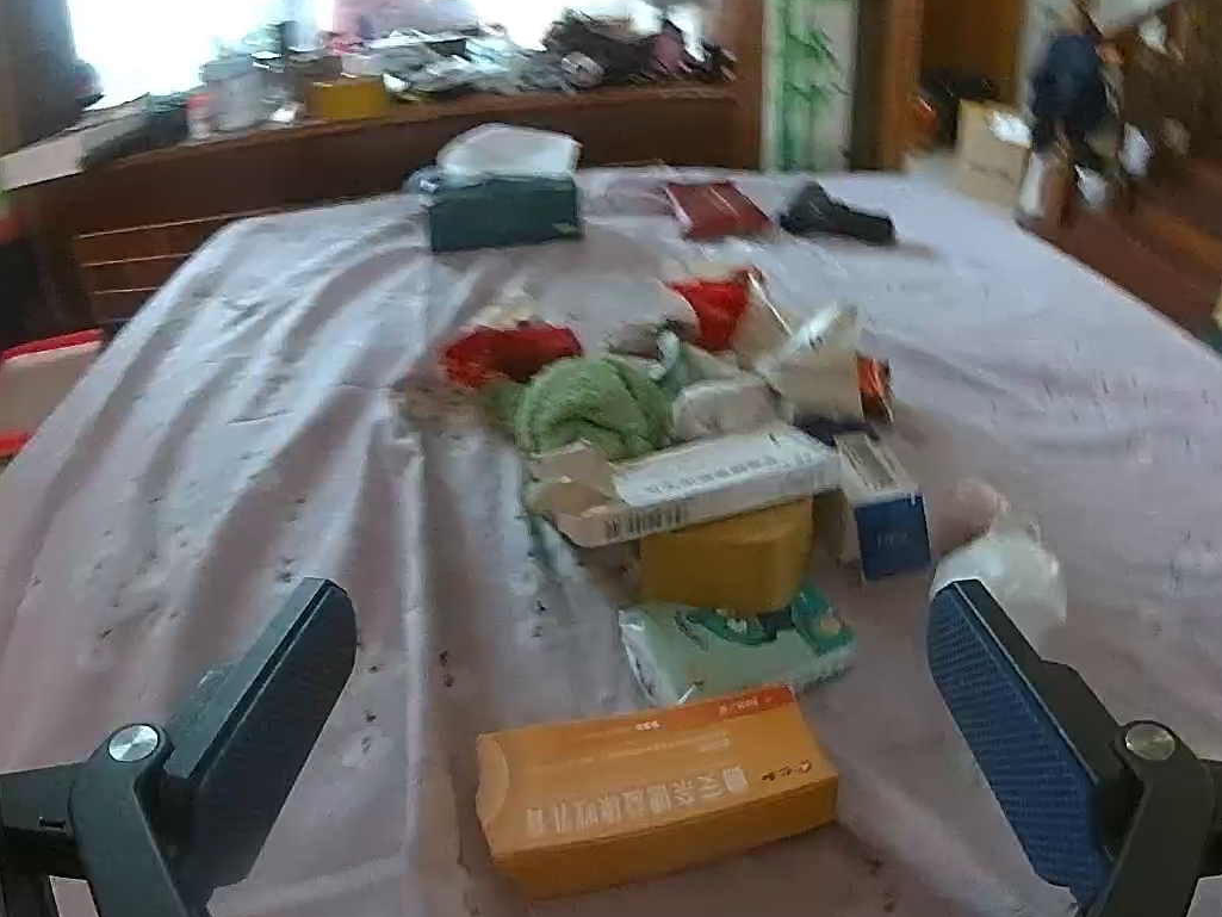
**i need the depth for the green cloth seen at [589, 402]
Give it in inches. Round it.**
13

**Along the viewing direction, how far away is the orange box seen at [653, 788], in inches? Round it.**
7

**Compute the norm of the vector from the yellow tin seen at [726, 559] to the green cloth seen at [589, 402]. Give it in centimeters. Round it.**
10

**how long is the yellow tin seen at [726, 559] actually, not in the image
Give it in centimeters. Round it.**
7

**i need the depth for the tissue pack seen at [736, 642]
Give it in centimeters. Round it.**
26

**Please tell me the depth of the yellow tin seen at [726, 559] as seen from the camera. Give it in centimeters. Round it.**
27

